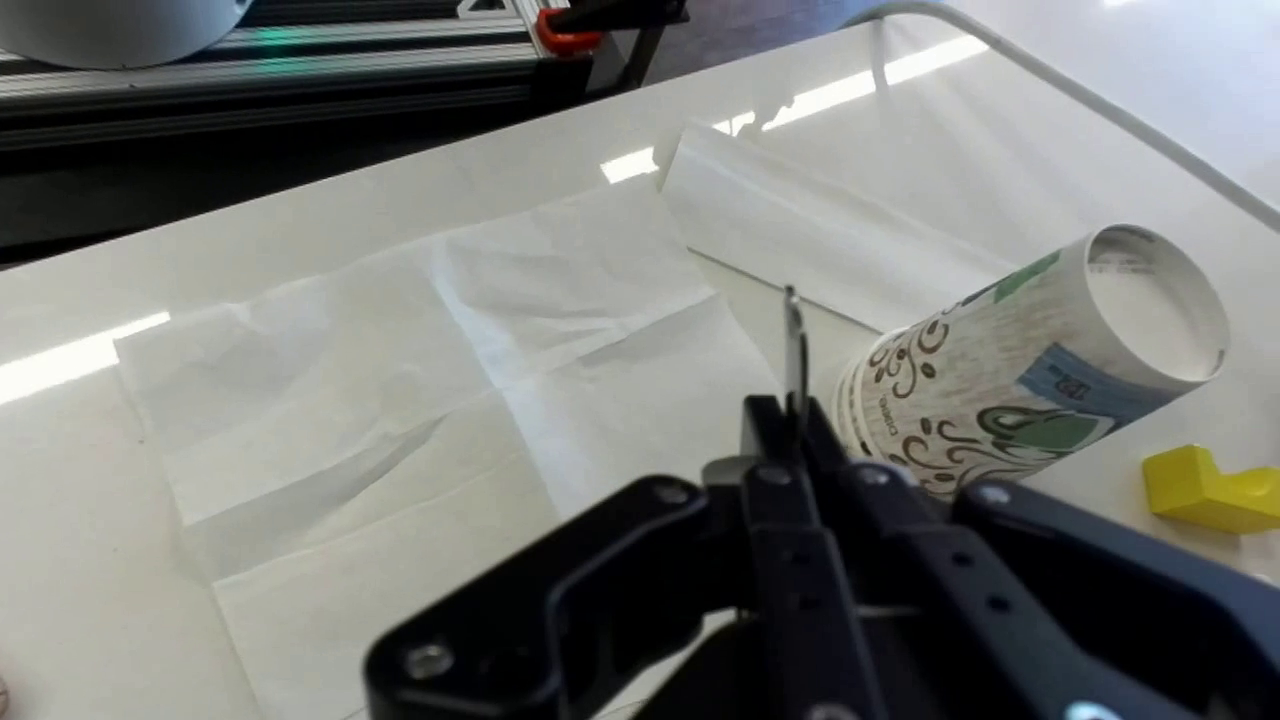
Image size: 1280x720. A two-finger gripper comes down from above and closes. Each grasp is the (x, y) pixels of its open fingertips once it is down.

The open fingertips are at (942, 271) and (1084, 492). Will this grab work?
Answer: No

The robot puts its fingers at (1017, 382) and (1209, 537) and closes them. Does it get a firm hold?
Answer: No

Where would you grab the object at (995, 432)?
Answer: [[1004, 246], [1146, 450]]

